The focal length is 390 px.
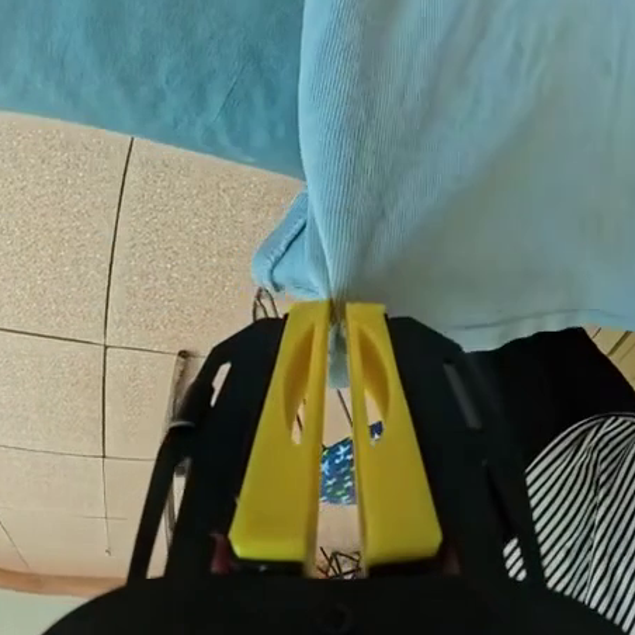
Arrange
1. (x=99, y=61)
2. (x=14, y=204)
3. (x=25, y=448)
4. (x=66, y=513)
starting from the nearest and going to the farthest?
(x=99, y=61), (x=14, y=204), (x=25, y=448), (x=66, y=513)

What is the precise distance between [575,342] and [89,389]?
3.867ft

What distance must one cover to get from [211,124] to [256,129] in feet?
0.09

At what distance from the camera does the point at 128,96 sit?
0.20 metres

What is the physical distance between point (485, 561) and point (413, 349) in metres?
0.06

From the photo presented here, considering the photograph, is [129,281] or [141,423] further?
[141,423]

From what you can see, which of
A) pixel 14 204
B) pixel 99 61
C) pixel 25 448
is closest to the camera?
pixel 99 61

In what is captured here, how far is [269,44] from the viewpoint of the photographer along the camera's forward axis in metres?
0.20

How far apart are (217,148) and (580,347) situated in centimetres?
53.0

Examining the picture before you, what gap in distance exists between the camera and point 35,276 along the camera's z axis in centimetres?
74.6

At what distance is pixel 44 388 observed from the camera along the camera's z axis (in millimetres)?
982

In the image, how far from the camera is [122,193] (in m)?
0.69

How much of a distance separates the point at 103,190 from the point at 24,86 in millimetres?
568

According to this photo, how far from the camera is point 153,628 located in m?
0.04

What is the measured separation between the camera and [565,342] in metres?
0.49

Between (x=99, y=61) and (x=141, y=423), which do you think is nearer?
(x=99, y=61)

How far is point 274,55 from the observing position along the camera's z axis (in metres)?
0.20

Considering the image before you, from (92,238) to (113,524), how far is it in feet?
5.76

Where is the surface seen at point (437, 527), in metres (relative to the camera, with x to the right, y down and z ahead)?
(0.021, 0.037, 0.062)

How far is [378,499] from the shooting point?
0.07 m

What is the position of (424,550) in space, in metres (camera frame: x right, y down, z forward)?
(0.018, 0.040, 0.060)

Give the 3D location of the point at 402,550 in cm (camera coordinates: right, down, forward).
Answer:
(1.4, 4.0, 6.0)

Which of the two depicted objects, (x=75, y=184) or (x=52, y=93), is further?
(x=75, y=184)
